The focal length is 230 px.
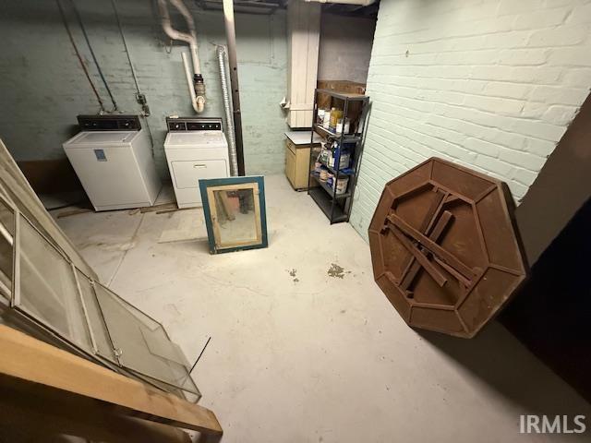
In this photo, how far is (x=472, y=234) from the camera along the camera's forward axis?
133 centimetres

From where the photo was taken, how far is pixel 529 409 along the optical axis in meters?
1.34

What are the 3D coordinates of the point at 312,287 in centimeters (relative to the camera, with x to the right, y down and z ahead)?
(15, 58, 203)

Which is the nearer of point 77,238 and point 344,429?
point 344,429

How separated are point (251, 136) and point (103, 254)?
8.05 ft

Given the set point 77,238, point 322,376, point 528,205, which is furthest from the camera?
point 77,238

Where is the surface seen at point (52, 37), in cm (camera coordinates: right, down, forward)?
(-271, -205, 256)

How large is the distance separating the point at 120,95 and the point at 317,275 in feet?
10.9

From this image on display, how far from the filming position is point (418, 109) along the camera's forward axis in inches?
67.8

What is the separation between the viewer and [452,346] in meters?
1.64

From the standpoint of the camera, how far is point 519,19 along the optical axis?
109 cm

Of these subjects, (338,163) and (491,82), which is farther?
(338,163)

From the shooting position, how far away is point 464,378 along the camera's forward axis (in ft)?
4.83

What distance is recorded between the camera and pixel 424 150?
1.72 m

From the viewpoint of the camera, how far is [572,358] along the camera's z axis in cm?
148

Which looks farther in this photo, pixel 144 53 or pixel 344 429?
pixel 144 53

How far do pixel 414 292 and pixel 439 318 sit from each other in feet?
0.85

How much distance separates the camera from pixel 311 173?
3.39 meters

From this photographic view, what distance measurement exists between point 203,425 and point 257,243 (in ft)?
5.02

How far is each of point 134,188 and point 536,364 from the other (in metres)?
4.08

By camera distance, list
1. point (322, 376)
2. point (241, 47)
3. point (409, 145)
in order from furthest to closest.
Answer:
point (241, 47)
point (409, 145)
point (322, 376)

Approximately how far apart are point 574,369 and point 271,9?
14.1 feet

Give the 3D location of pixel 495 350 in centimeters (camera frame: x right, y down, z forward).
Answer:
(141, 91, 163)
